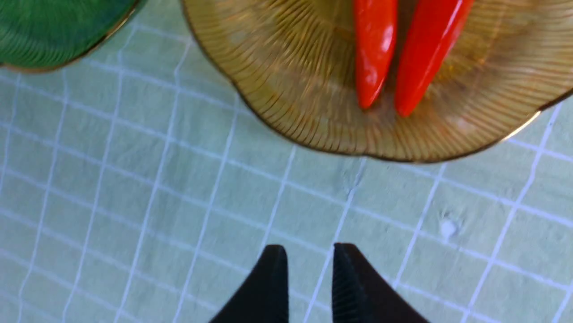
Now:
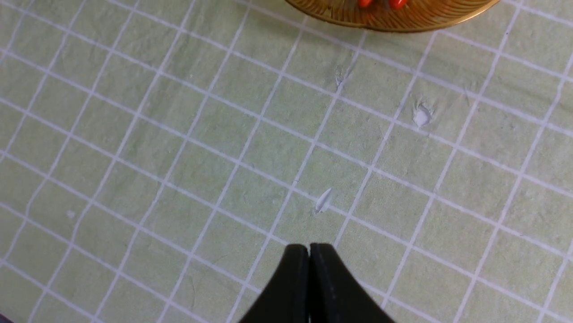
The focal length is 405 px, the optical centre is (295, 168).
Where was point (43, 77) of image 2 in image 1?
[45, 195]
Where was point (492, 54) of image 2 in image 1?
[532, 152]
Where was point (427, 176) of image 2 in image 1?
[458, 293]
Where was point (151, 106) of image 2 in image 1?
[155, 222]
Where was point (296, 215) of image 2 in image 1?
out of view
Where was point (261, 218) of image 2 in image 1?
out of view
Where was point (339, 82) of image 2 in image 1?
[349, 190]
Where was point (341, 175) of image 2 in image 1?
hidden
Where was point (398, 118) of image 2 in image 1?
[421, 229]
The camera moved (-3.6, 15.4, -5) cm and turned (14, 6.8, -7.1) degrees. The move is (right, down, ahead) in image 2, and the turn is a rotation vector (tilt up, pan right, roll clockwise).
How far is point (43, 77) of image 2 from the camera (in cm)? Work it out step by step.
In image 1: (45, 195)
Lens distortion: small
Without the rotation = (45, 195) rotated by (-14, -6.8, 7.1) degrees = (-47, 266)
Shift in y = 266 − 77 = 189 px
Pixels from centre = 266 − 168 = 98 px
Depth = (focal length × move down − pixels from centre × move ahead) ÷ shift = (405 × 15.4 − 98 × (-5)) ÷ 189 = (6237 − (-490)) ÷ 189 = 6727 ÷ 189 = 35.6 cm
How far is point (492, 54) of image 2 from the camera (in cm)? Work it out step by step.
In image 1: (532, 152)
Lens distortion: small
Without the rotation = (532, 152) rotated by (-14, -6.8, 7.1) degrees = (471, 276)
Shift in y = 276 − 54 = 222 px
Pixels from centre = 276 − 168 = 108 px
Depth = (focal length × move down − pixels from centre × move ahead) ÷ shift = (405 × 15.4 − 108 × (-5)) ÷ 222 = (6237 − (-540)) ÷ 222 = 6777 ÷ 222 = 30.5 cm
